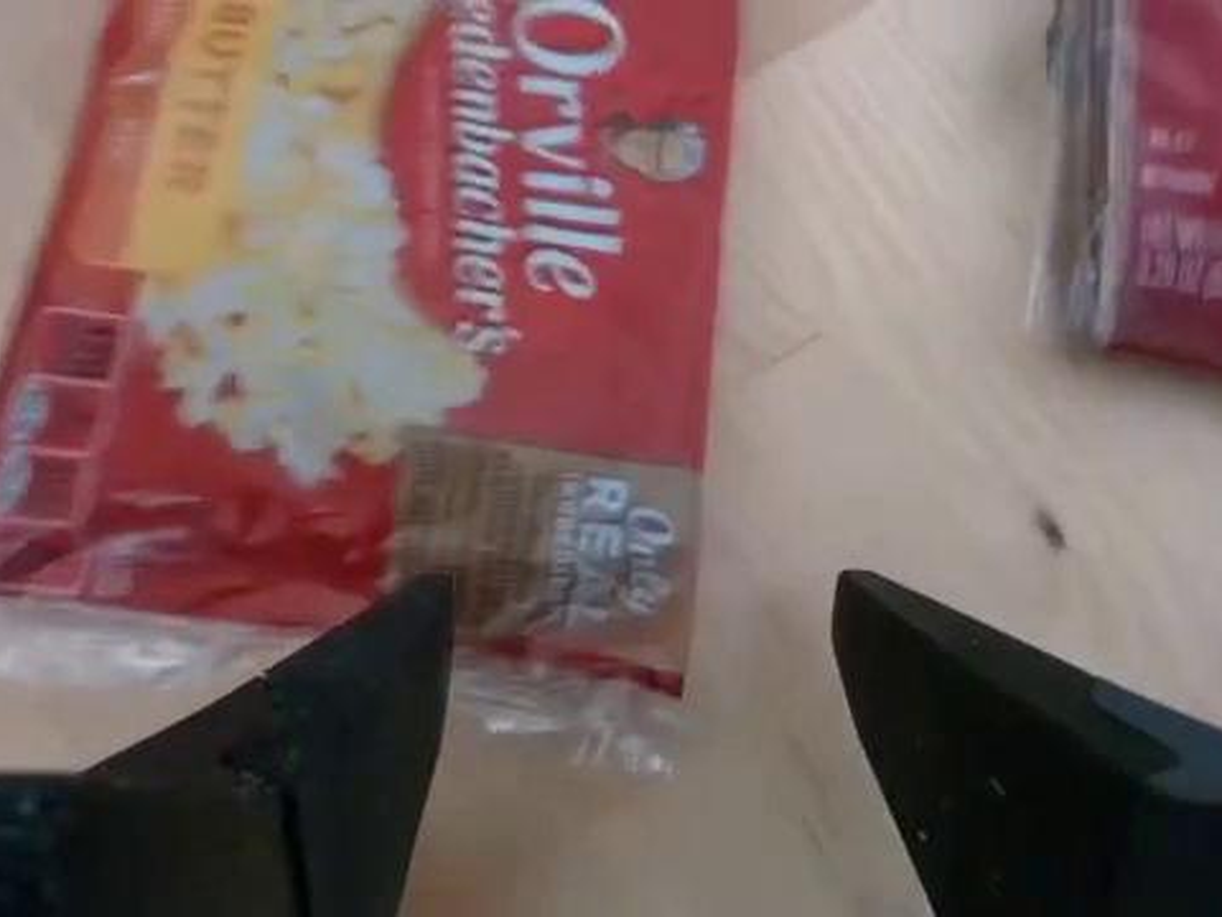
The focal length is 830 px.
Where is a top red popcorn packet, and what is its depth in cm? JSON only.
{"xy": [350, 385], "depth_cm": 11.4}
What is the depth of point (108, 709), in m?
0.119
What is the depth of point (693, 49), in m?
0.130
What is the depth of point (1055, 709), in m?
0.068
